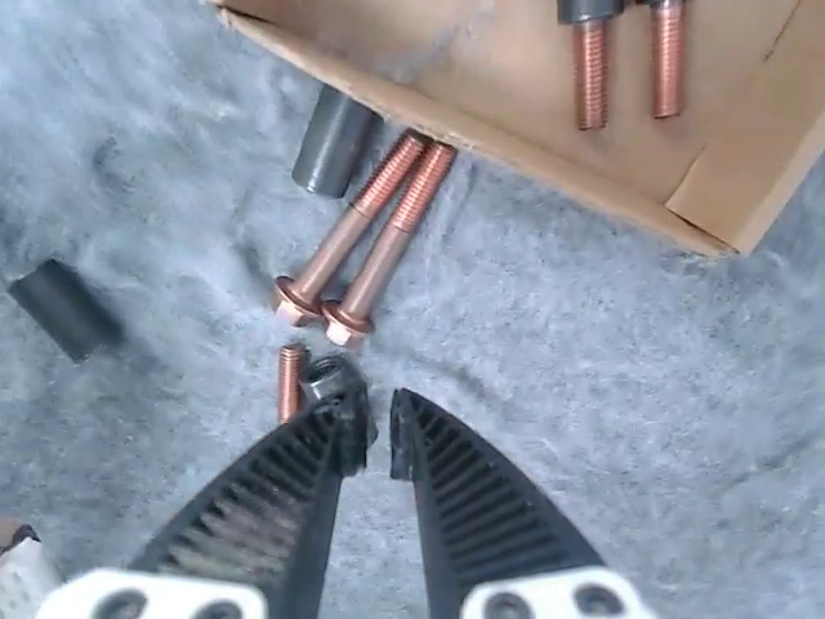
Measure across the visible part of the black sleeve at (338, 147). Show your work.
Actual size ≈ 1.9 cm
Edge pixels: (306, 131), (361, 159)
Size in the image = √((361 - 306)² + (159 - 131)²) = 62 px
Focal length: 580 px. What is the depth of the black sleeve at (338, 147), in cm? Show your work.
Distance from the camera = focal length × actual size / size in the image = 580 × 1.9 / 62 = 17.8 cm
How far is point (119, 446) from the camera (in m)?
0.231
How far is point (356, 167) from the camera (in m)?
0.190
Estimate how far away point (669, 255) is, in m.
0.201
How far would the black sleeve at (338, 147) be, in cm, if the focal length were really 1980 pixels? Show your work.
Distance from the camera = focal length × actual size / size in the image = 1980 × 1.9 / 62 = 60.7 cm
